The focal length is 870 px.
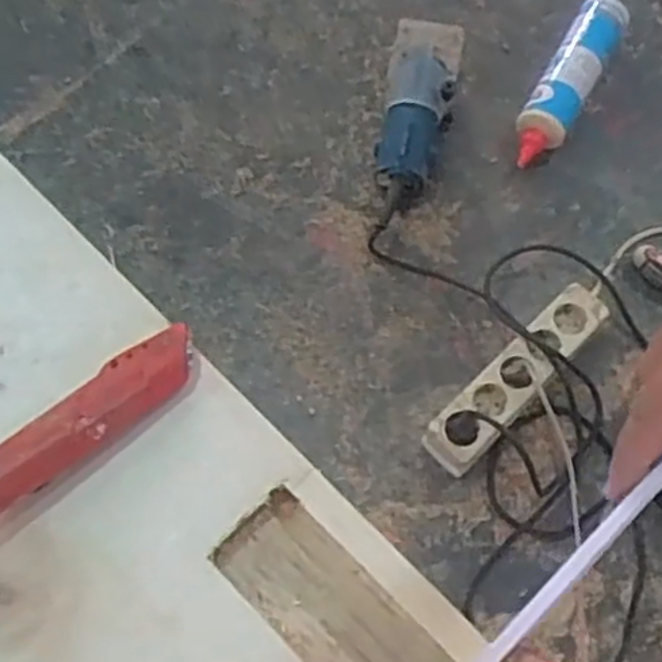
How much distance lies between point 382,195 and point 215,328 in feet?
0.902

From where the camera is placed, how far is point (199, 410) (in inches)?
17.12

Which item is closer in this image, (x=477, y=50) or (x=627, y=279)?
(x=627, y=279)

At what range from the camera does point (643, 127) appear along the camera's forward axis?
1149 millimetres

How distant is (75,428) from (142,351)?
50mm

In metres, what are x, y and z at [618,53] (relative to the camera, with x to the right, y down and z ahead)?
(0.392, -0.379, 1.179)

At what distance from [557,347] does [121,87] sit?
0.693 metres

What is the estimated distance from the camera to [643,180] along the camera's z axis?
44.02 inches

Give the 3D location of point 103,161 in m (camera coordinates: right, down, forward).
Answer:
(-0.303, -0.225, 1.159)

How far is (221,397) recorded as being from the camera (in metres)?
0.437

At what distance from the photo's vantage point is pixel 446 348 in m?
1.039

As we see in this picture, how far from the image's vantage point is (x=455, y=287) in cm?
106.0

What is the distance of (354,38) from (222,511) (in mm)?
940

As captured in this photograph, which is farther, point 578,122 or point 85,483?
point 578,122

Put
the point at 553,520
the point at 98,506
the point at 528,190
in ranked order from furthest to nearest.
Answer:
the point at 528,190
the point at 553,520
the point at 98,506

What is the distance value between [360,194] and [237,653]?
799 millimetres

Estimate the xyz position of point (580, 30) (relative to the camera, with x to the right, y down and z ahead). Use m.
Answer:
(0.326, -0.393, 1.130)

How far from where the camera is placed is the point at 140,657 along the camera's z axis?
1.286 feet

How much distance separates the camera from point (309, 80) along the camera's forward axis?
1.186 meters

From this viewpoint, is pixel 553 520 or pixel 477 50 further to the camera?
pixel 477 50

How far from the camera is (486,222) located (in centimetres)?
109.4

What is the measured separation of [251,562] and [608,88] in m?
0.975

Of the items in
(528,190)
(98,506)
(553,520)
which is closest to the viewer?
(98,506)
